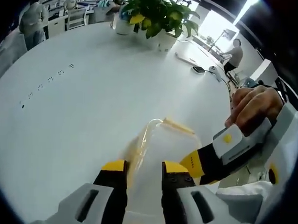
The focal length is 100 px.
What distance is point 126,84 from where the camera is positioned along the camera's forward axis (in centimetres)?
26.6

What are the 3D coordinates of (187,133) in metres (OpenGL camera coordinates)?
(0.099, -0.054, -0.249)

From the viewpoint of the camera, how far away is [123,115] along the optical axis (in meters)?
0.216

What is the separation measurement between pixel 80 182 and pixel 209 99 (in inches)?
19.01

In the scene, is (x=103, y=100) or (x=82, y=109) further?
(x=103, y=100)

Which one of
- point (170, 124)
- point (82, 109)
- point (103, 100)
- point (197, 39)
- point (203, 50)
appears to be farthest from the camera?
point (197, 39)

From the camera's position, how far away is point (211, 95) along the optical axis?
0.394 metres

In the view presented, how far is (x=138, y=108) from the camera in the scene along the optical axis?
23.9 centimetres

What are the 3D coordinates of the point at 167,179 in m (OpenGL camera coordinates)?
(0.015, -0.053, -0.068)

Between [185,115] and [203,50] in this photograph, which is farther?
[203,50]

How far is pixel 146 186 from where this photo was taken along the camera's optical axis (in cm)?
15.7

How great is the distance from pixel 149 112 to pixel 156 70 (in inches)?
6.97

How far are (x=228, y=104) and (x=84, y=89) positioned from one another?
627 millimetres

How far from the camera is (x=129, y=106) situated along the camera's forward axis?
0.764 ft

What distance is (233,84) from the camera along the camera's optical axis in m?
2.499

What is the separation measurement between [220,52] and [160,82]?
3.762m

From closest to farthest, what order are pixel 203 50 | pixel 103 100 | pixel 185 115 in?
pixel 103 100, pixel 185 115, pixel 203 50

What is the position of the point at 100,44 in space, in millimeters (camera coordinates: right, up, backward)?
(-211, 296, -343)

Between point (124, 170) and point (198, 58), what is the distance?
81.3 centimetres

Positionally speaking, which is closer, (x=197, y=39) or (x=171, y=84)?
(x=171, y=84)

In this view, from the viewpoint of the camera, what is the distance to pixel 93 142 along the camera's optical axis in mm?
168

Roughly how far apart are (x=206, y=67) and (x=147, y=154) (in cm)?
68.8

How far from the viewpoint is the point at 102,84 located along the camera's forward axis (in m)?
0.240
